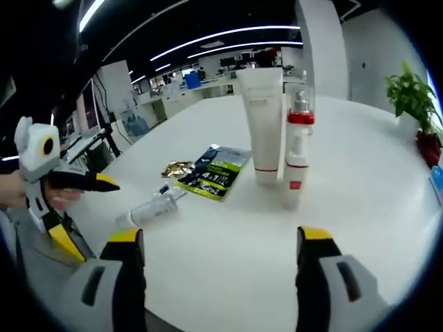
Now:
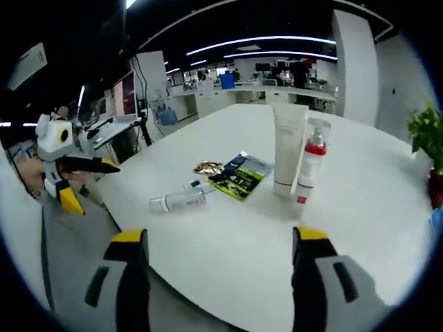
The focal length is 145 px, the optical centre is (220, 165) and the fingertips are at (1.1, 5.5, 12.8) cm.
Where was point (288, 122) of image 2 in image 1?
[260, 91]
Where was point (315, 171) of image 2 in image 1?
[306, 146]
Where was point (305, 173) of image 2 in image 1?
[295, 150]
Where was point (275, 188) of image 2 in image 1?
[257, 177]
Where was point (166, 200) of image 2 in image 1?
[133, 215]
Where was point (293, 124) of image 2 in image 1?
[265, 91]
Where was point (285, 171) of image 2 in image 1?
[266, 154]
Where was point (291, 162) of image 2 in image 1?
[272, 140]
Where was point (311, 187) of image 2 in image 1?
[304, 166]
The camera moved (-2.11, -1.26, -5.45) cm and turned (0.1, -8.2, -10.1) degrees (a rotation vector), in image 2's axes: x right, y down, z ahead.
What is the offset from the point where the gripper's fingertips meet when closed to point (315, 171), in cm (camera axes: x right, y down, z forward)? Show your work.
Same point in image 1: (306, 146)
Lens distortion: too large to triangulate
Depth by eye ~ 17.9 cm
Right of the camera ~ 13.9 cm
Down from the camera ~ 1.0 cm
Offset = (right, down, depth) - fingertips = (13.9, 1.0, 17.9) - (1.1, 5.5, 12.8) = (12.8, -4.5, 5.1) cm
Between the fingers? no
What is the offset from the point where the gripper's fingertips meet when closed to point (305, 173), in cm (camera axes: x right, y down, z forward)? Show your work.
Same point in image 1: (295, 150)
Lens distortion: too large to triangulate
Depth by eye ~ 18.5 cm
Right of the camera ~ 12.4 cm
Down from the camera ~ 1.3 cm
Offset = (right, down, depth) - fingertips = (12.4, 1.3, 18.5) - (1.1, 5.5, 12.8) = (11.3, -4.2, 5.7) cm
Between the fingers? no
